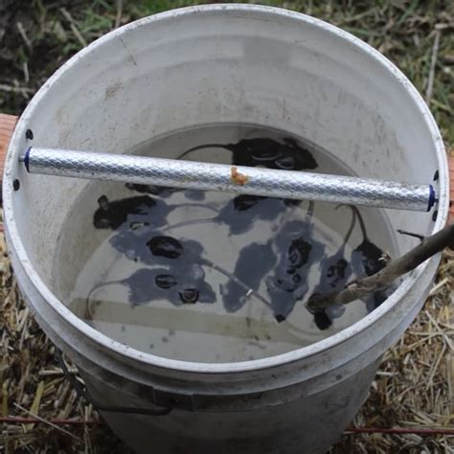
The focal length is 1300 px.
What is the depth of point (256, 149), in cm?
108.1
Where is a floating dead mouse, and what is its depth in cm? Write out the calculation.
Location: (265, 153)
Edge pixels: (181, 154), (314, 159)
Span in pixels = sqrt((314 - 181)^2 + (159 - 154)^2) = 133 px
Actual span: about 11.1 cm
Distance from the camera = focal length * actual span / span in pixels = 1300 * 11.1 / 133 = 108.5 cm
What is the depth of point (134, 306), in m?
1.021
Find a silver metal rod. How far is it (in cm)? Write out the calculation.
Location: (231, 179)
Edge pixels: (21, 159), (432, 199)
Span in pixels = sqrt((432 - 21)^2 + (199 - 159)^2) = 413 px
Actual span: about 27.9 cm
Distance from the camera = focal length * actual span / span in pixels = 1300 * 27.9 / 413 = 87.8 cm
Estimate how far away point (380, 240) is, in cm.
101.9
